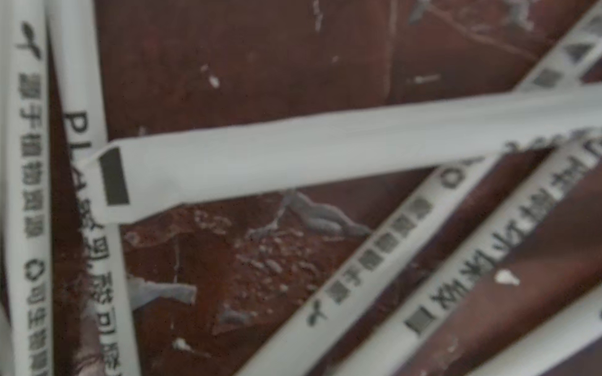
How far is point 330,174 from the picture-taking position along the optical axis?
0.276ft

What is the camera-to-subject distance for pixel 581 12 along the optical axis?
3.96 inches

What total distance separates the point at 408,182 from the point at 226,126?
4.0cm

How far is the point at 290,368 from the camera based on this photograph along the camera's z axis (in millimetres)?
97

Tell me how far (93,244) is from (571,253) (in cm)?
10.6

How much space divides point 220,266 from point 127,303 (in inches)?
0.87

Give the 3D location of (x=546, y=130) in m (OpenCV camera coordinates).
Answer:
(0.041, -0.009, 0.090)

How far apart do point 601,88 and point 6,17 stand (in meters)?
0.105

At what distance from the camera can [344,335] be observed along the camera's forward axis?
10.2 cm

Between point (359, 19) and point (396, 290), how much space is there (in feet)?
0.181

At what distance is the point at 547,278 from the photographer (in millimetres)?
114

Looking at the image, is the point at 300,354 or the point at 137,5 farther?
the point at 300,354

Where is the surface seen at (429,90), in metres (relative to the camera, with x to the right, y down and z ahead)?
(0.024, -0.018, 0.095)

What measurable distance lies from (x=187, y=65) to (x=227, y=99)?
1.0 centimetres

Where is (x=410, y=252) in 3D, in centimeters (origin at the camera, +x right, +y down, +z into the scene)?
(2.1, 1.3, 9.7)

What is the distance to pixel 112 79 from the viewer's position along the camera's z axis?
0.251 ft

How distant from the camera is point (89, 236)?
77 millimetres

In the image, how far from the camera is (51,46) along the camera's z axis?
6.9 cm

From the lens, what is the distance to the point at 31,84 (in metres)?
0.066
